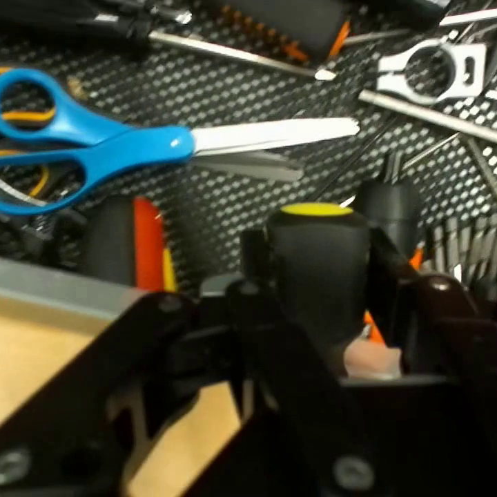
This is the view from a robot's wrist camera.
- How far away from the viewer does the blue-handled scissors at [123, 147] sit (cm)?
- 29.8 centimeters.
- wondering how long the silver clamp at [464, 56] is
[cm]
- 5.9 centimeters.
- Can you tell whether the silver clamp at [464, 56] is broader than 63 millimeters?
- No.
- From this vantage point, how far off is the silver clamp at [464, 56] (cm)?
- 28.2 centimeters.
